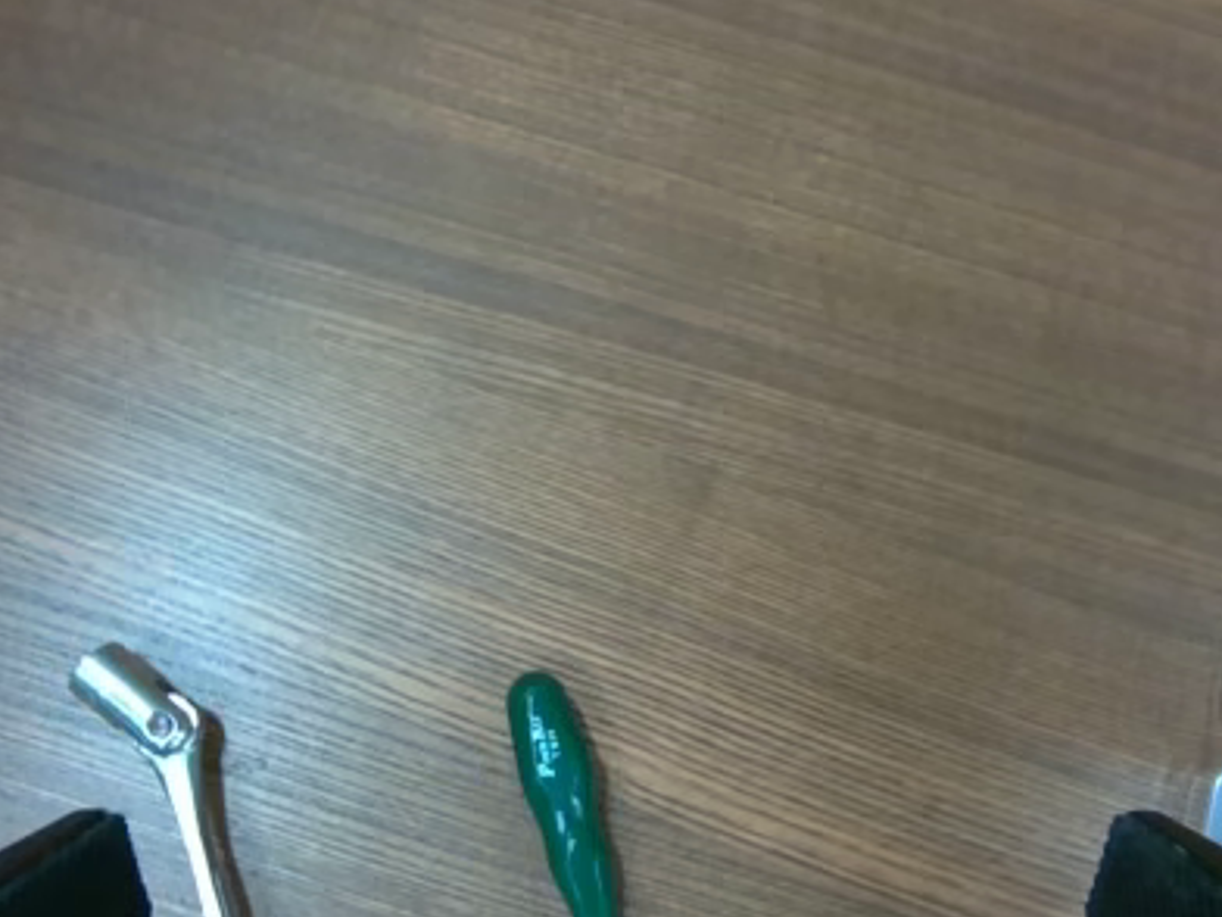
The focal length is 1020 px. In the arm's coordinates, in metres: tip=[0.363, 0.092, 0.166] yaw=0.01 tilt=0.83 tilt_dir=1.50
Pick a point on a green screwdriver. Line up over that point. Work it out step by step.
Green screwdriver: at (550, 750)
Spot straight below the gripper: (560, 881)
Gap right in the picture ≈ -0.004 m
Gap up in the picture ≈ 0.031 m
Picture right, in the arm's axes = (cos(yaw), sin(yaw)) = (cos(0.01), sin(0.01)) = (1.000, 0.010)
Picture up, in the arm's axes = (-sin(yaw), cos(yaw)) = (-0.010, 1.000)
Move = gap right * picture right + gap up * picture up = -0.004 * (1.000, 0.010) + 0.031 * (-0.010, 1.000) = (-0.004, 0.031) m
Target = tip + move = (0.363, 0.092) + (-0.004, 0.031) = (0.359, 0.123) m
Distance to move = sqrt((-0.004)^2 + 0.031^2) = 0.031 m
Lined up to begin with (within 0.02 m)? 0.031 >= 0.02, so no
